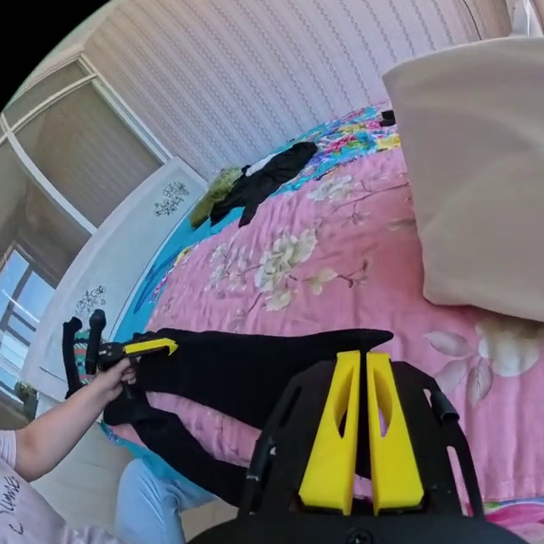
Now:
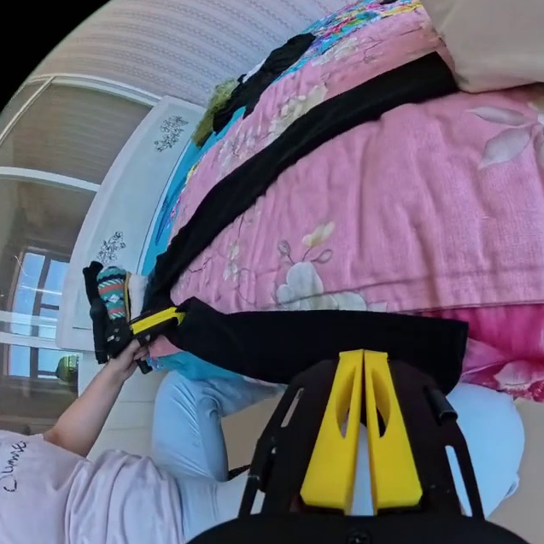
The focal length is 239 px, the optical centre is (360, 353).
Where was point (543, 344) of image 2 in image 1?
hidden
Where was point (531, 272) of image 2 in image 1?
hidden
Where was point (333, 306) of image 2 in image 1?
hidden
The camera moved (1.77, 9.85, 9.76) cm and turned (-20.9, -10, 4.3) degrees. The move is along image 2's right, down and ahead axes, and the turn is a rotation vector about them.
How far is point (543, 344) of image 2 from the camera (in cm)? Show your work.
Match in image 1: hidden, so can't triangulate
Estimated depth ~ 14.3 cm
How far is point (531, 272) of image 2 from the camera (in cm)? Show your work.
Match in image 1: hidden, so can't triangulate
Estimated depth ~ 13.4 cm
